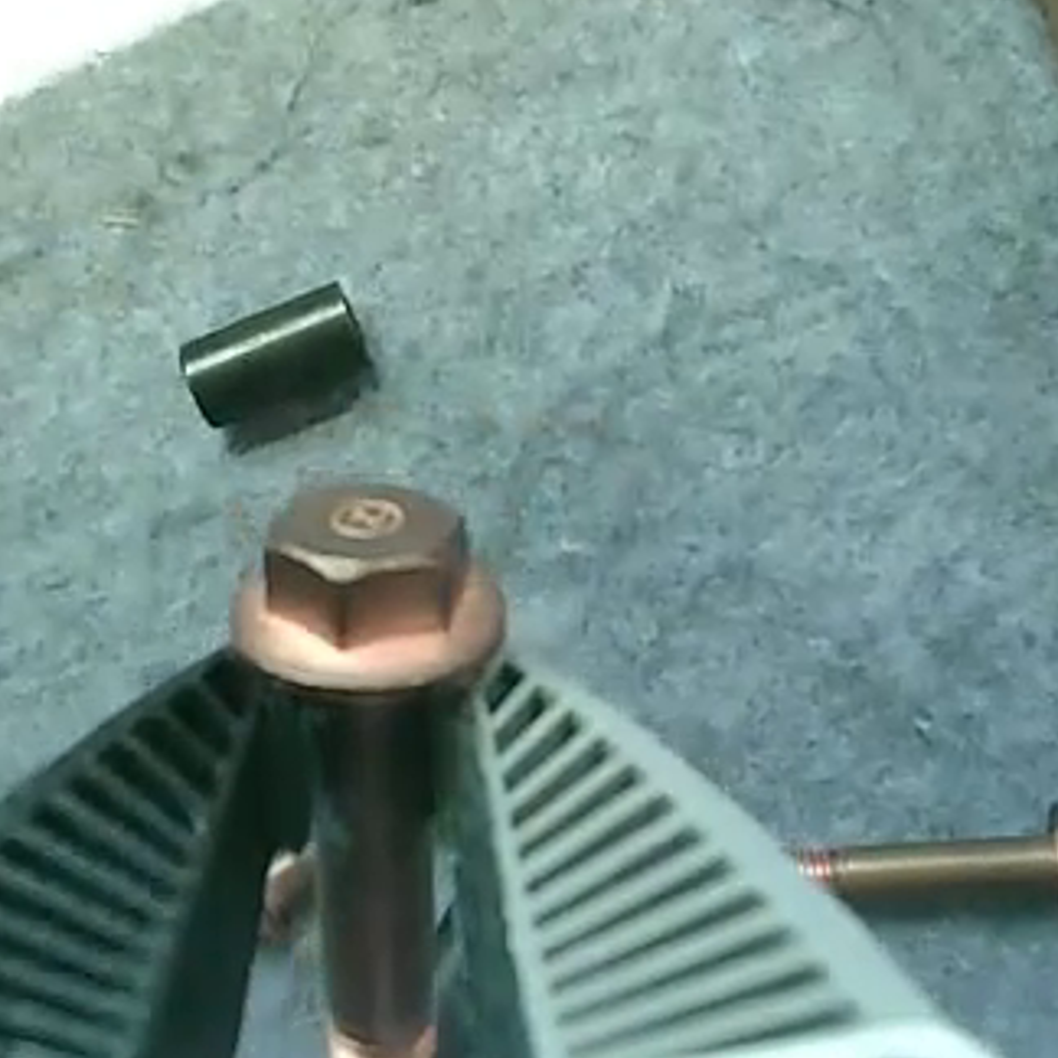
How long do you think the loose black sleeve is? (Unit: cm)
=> ~3.5 cm.
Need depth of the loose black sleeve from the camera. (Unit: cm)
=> ~28.2 cm.
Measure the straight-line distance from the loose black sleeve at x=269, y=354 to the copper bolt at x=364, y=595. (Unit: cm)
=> ~17.7 cm.
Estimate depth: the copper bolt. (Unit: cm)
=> ~10.9 cm.
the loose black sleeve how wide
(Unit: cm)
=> ~1.9 cm.
